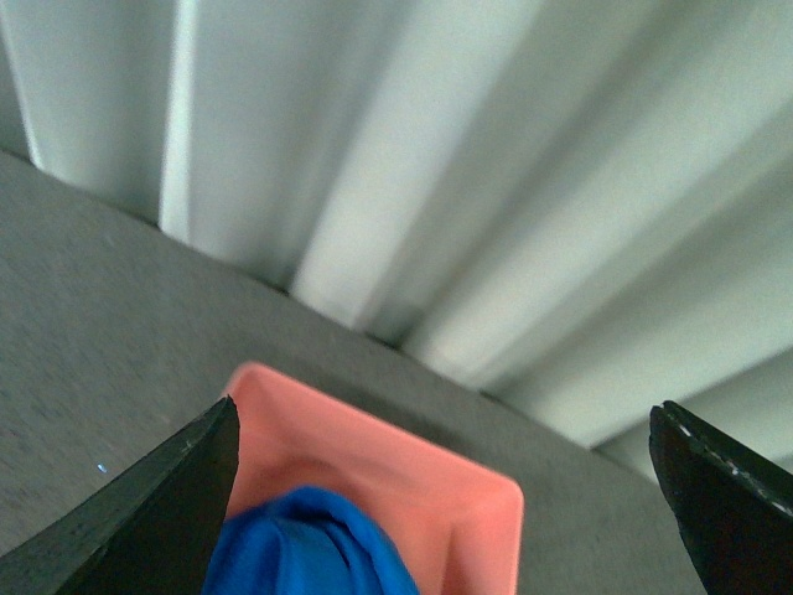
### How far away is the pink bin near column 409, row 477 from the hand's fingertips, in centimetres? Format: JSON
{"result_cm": 36.3}

